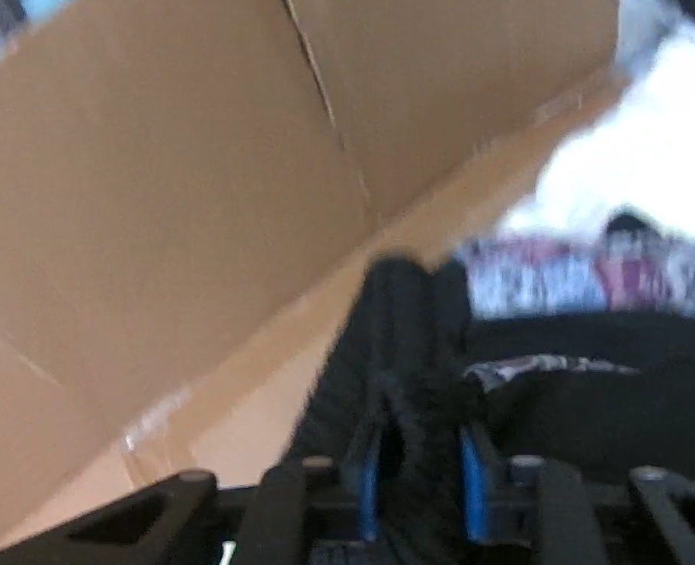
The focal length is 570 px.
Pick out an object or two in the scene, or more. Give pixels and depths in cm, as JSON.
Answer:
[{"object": "brown cardboard box wall", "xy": [193, 146], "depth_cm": 25.2}, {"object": "patterned strip", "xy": [688, 271], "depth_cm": 21.5}]

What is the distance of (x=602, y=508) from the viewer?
81mm

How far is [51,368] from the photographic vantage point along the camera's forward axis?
0.28 m

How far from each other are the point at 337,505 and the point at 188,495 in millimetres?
26

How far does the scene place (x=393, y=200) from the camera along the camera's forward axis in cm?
34.3

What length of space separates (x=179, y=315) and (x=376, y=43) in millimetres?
179

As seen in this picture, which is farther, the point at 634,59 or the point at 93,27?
the point at 634,59

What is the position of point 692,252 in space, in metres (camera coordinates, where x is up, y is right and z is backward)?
(0.015, 0.154, -0.219)

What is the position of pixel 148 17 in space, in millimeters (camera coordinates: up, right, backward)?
(108, -84, -203)

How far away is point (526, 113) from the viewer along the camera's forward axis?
0.36m

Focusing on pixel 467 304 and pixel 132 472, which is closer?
pixel 467 304

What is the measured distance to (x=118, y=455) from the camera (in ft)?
1.07

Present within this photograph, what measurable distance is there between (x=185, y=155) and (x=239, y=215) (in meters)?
0.05

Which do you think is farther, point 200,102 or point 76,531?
point 200,102

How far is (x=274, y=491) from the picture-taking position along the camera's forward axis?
9.1cm

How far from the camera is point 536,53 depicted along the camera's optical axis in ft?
1.06

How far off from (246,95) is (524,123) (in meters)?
0.20

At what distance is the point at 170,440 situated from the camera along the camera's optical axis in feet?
1.05
